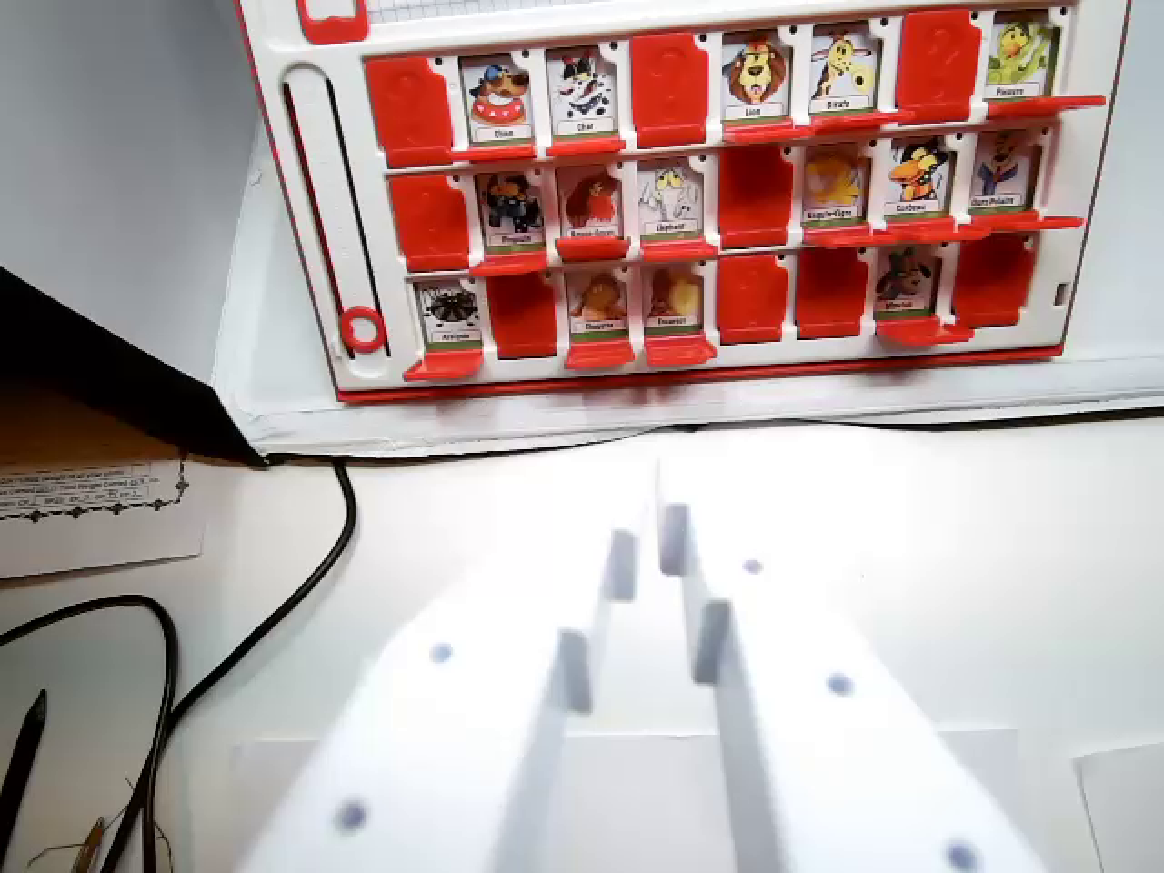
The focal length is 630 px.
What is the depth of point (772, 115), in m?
0.241
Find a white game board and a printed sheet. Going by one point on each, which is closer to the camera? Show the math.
White game board: at (291, 219), depth ≈ 25.3 cm
Printed sheet: at (91, 510), depth ≈ 28.7 cm
Depths: 25.3 < 28.7
Closer: white game board
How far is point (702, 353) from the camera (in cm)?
25.5
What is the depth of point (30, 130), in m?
0.198
